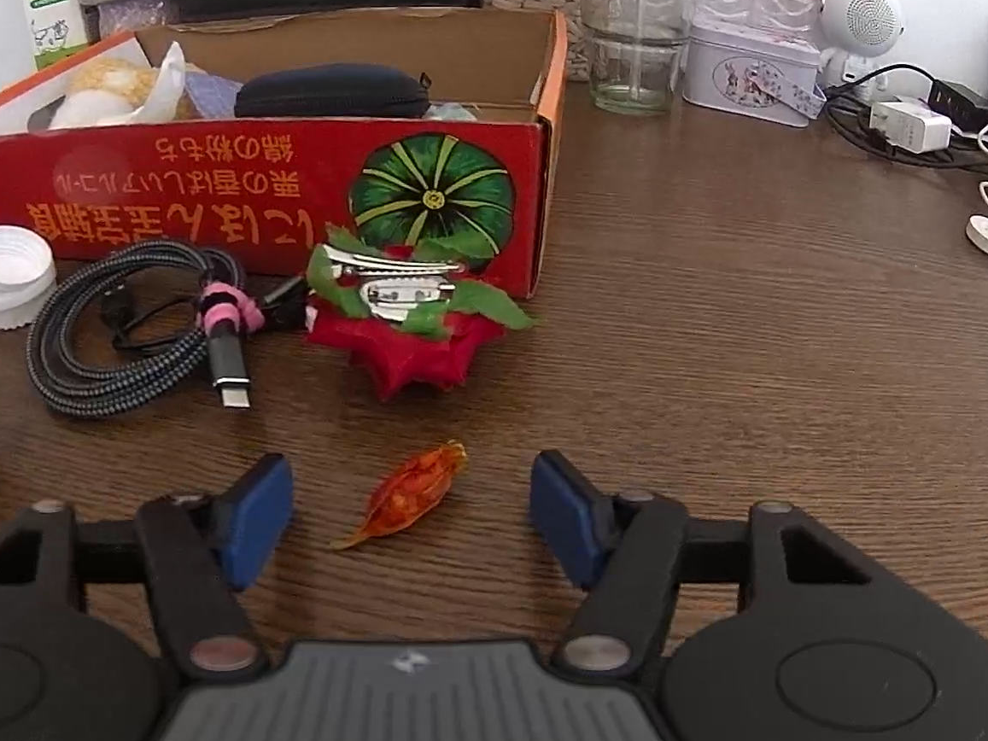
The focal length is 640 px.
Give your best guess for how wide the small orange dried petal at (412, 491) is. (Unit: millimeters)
14 mm
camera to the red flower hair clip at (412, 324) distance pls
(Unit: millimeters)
181 mm
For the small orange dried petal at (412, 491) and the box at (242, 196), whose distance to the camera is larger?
the box
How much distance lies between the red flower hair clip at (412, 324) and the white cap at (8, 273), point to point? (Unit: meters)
0.178 m
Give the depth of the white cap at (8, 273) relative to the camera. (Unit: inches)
9.0 in
